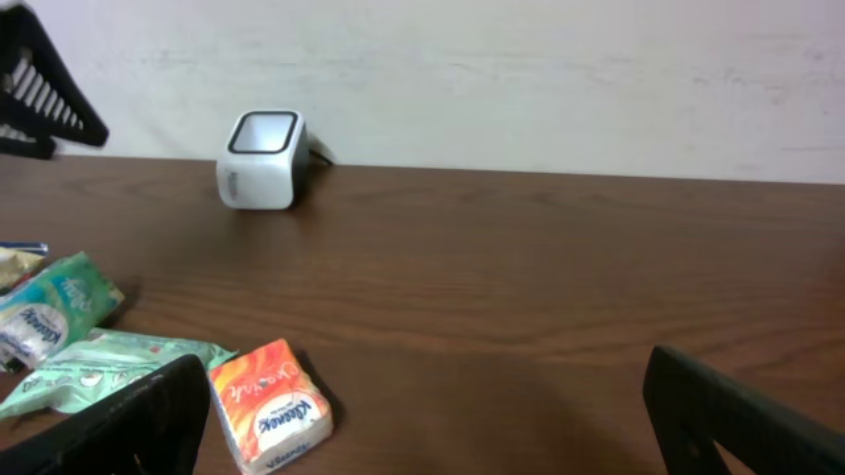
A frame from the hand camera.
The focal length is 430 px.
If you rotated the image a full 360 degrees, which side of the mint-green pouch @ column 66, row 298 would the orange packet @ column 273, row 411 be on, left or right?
Right.
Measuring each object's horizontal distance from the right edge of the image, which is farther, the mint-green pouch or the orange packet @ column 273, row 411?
The mint-green pouch.
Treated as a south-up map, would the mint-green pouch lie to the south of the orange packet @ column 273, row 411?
Yes.
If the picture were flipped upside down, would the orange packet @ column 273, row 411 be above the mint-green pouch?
Yes.
